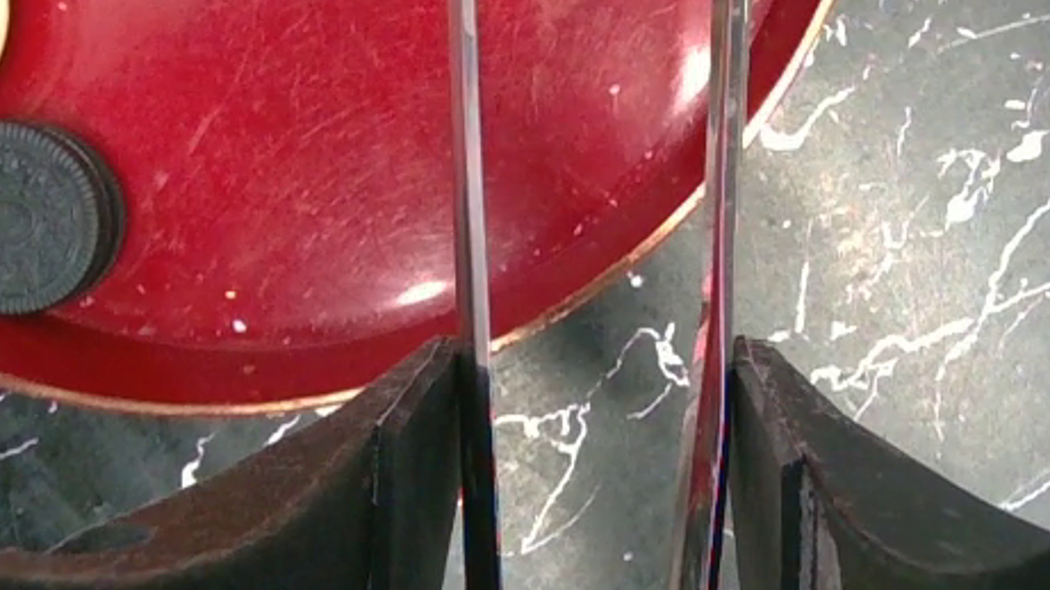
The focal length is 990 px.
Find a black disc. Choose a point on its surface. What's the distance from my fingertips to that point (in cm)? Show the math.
Where the fingertips would meet: pixel (591, 359), depth ≈ 14.9 cm
Black disc: pixel (14, 187), depth ≈ 22.4 cm
Forward = object depth − fingertip depth = 22.4 − 14.9 = 7.5 cm
Right of the fingertips ≈ -13.6 cm
Down from the fingertips ≈ -3.0 cm
Total distance = √(forward² + right² + down²) = √(7.5² + (-13.6)² + (-3.0)²) = 15.8 cm
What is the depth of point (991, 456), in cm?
24.9
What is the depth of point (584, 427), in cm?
24.7
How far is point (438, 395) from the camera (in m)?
0.126
